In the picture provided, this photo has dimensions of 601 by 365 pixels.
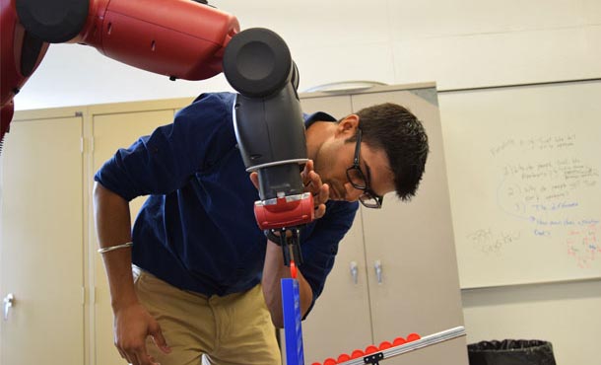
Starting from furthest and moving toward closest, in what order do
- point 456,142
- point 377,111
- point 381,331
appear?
point 456,142 → point 381,331 → point 377,111

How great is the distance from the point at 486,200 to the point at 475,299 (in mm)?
528

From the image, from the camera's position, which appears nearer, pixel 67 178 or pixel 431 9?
pixel 67 178

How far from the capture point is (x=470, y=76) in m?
2.80

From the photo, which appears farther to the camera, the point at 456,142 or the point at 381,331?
the point at 456,142

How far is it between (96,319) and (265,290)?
4.90ft

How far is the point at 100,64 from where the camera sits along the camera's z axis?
9.37 feet

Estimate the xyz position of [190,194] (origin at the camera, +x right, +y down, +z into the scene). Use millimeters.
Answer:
(-242, 27, 1100)

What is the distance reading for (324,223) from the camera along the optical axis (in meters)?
1.26

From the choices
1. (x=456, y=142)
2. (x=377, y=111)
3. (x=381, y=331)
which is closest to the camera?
(x=377, y=111)

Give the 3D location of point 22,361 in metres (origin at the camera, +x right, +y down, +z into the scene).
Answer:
(-1.28, 0.82, 2.29)

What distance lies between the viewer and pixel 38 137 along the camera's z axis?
7.98 feet

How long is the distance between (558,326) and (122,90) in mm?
2704

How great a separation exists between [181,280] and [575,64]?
2618 mm

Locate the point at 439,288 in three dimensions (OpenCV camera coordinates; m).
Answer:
(0.64, 0.49, 2.31)

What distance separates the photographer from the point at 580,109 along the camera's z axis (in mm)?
2707

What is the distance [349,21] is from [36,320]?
87.9 inches

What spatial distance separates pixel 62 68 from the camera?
2.86 metres

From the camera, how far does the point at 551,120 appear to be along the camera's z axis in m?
2.71

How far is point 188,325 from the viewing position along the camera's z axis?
1130 millimetres

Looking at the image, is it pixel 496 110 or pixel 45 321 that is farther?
pixel 496 110

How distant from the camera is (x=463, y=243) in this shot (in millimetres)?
2662

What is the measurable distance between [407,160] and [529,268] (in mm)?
1940
